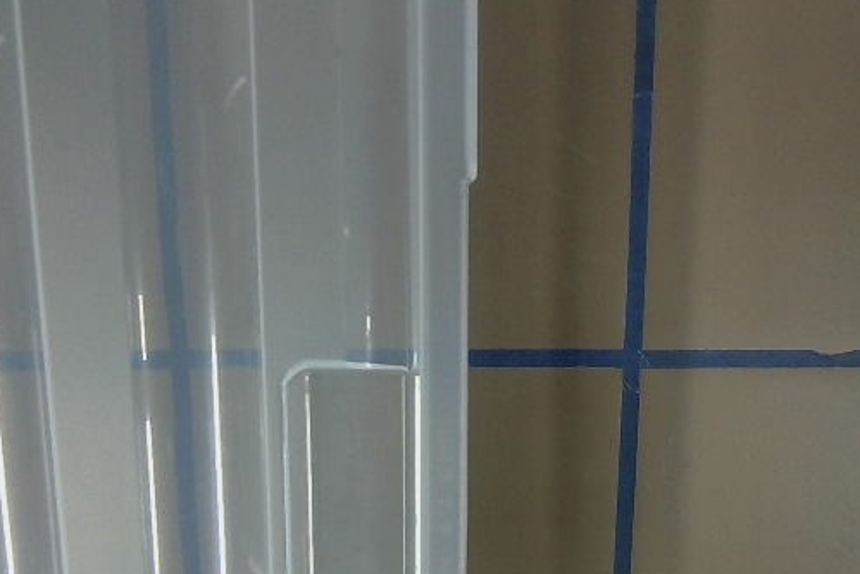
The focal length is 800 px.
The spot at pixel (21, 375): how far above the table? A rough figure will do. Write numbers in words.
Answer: Zero centimetres.
